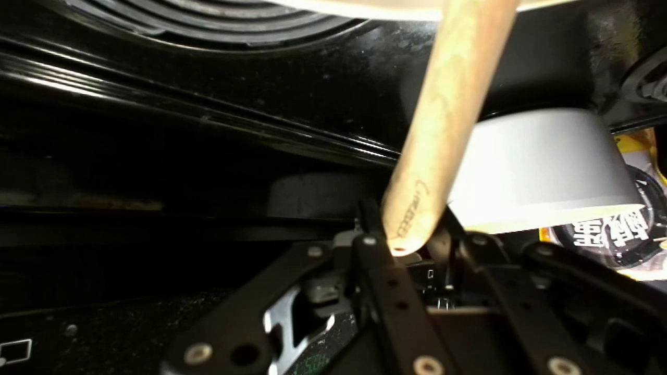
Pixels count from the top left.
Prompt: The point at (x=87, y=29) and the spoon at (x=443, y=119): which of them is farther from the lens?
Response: the point at (x=87, y=29)

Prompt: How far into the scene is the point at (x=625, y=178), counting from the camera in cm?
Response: 37.9 cm

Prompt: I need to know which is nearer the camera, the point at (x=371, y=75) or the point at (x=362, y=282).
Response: the point at (x=362, y=282)

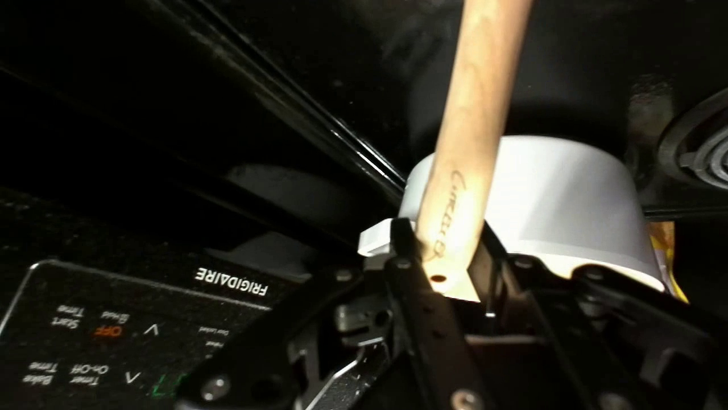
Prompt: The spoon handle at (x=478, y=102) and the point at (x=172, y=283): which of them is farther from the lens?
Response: the point at (x=172, y=283)

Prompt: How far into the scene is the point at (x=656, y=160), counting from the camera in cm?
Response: 39.0 cm

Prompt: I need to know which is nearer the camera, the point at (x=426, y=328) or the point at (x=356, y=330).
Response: the point at (x=426, y=328)

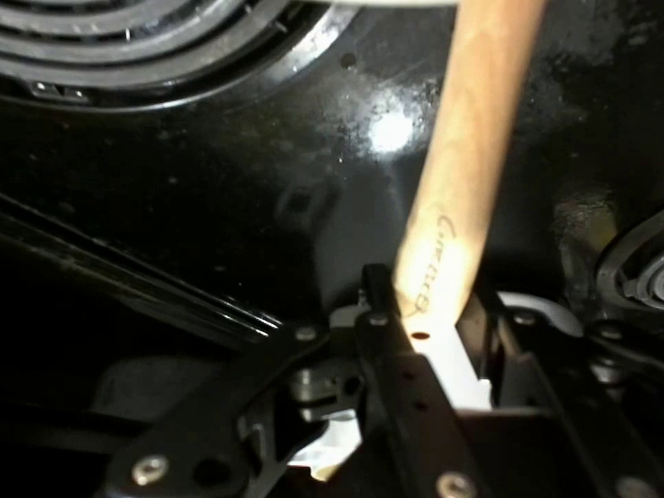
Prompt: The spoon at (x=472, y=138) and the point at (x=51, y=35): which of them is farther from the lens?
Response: the point at (x=51, y=35)

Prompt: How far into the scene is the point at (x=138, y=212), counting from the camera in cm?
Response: 28.7 cm

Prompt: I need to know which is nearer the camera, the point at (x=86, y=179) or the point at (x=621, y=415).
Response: the point at (x=621, y=415)

